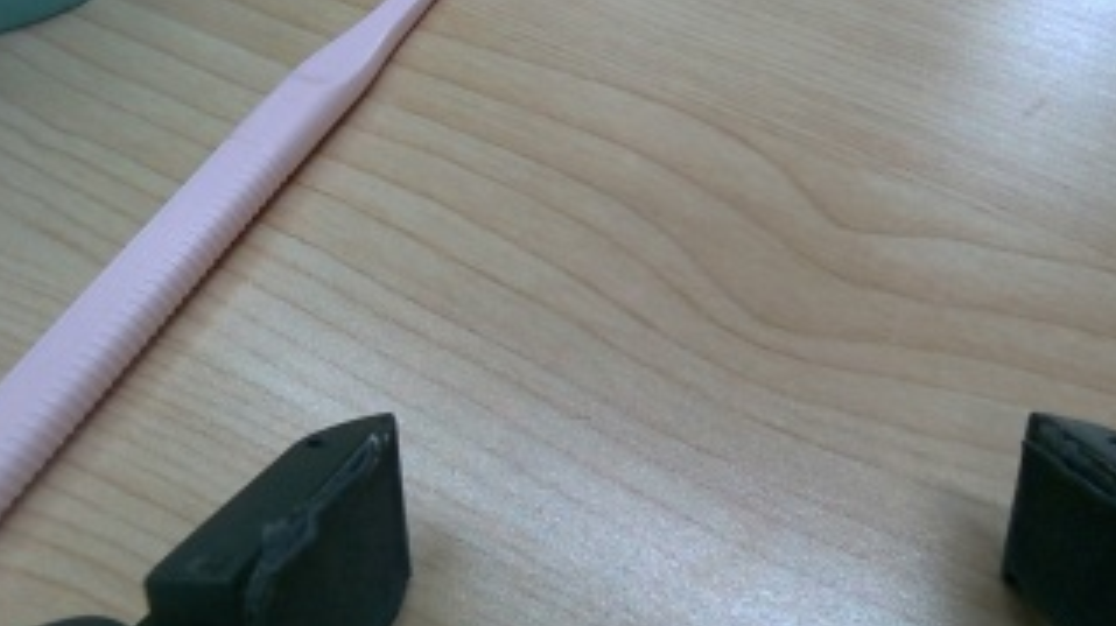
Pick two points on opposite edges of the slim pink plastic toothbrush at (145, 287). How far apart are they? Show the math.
Real size ≈ 1.2 cm
Endpoints: (114, 260), (172, 310)
Apparent size = sqrt((172 - 114)^2 + (310 - 260)^2) = 77 px
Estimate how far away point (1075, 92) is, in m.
0.148
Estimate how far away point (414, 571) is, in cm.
10.4
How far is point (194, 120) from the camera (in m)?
0.147
